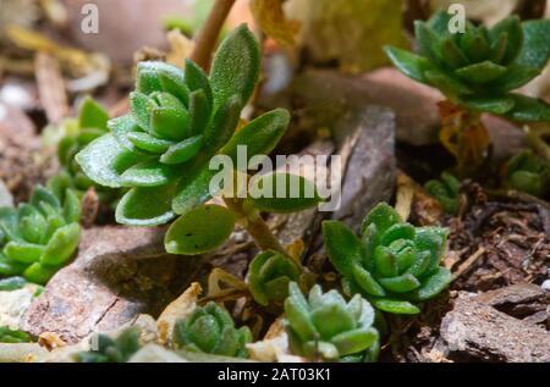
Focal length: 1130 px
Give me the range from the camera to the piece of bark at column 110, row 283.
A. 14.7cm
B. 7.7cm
A
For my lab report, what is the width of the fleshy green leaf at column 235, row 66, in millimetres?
6mm.
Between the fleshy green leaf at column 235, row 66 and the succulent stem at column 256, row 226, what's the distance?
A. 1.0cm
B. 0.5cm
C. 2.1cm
C
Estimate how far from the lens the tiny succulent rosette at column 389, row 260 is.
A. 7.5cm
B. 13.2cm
B
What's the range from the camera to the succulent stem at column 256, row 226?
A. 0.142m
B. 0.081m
A
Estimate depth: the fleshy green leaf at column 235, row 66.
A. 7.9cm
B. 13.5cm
B
